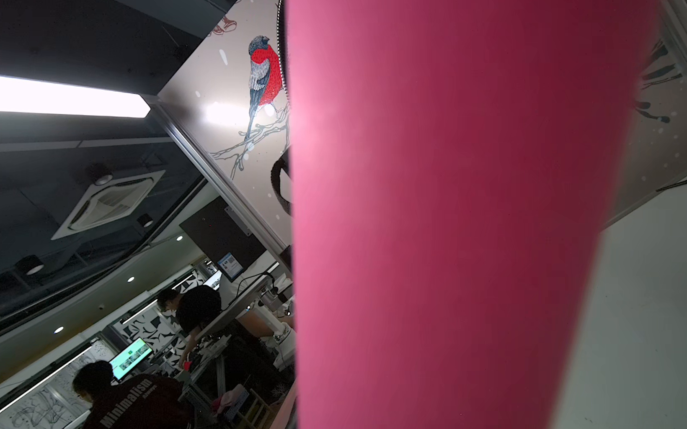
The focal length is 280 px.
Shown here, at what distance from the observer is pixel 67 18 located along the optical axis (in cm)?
225.3

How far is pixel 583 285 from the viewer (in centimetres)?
6.1

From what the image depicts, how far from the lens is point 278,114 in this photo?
751 millimetres

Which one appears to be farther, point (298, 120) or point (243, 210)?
point (243, 210)

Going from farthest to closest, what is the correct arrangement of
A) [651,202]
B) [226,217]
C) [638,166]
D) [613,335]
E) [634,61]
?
[226,217] > [638,166] > [651,202] > [613,335] > [634,61]

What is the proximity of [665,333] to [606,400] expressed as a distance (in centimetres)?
12.7

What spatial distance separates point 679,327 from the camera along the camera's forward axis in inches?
14.49

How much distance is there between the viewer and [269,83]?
2.410 feet

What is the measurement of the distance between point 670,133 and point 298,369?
945 millimetres

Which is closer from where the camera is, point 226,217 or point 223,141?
point 223,141

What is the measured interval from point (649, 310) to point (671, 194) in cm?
29.0

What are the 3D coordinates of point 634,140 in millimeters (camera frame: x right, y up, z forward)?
(688, 162, 606)

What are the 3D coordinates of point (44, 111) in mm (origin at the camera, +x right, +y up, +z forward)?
(-507, 166, 517)

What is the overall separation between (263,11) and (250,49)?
89 mm

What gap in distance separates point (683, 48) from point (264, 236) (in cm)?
105.7

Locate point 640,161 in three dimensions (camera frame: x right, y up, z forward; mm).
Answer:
(710, 118, 613)

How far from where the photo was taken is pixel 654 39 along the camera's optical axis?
1.807ft

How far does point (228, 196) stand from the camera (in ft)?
2.633

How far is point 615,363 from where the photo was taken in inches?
15.56

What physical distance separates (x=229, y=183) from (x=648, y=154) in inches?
41.82

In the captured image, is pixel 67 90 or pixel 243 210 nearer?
pixel 67 90

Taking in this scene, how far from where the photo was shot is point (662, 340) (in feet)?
1.215

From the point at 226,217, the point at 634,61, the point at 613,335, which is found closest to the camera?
the point at 634,61
